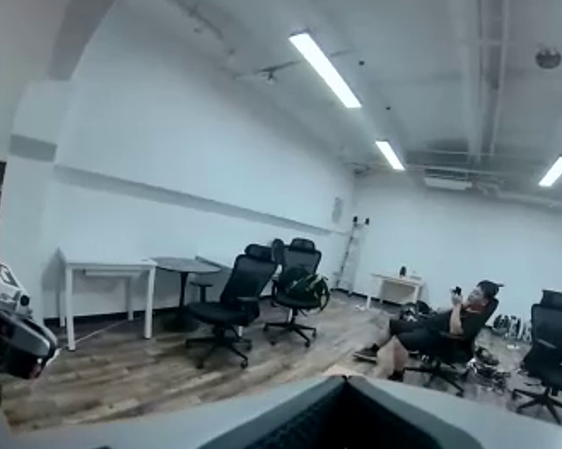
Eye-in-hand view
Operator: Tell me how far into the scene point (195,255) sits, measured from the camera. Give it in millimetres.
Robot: I'd say 3440 mm.
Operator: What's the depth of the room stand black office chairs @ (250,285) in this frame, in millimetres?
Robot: Its depth is about 2638 mm.
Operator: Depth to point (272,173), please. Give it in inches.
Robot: About 165.1 in.
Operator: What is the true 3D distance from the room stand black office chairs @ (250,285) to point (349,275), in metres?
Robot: 3.880 m or so.
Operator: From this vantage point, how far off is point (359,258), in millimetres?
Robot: 5838 mm from the camera.
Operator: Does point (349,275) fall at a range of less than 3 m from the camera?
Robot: no
